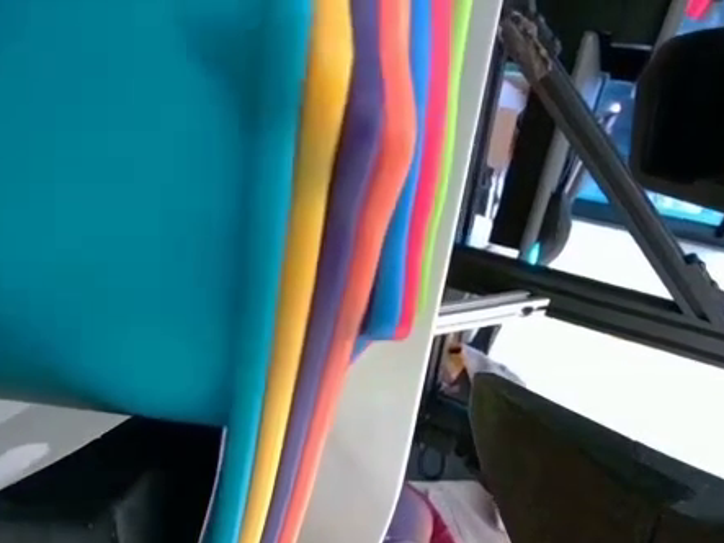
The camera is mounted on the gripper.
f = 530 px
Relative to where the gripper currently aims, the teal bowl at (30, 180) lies 4.4 cm left and 4.7 cm up.
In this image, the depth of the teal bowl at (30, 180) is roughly 6.7 cm.
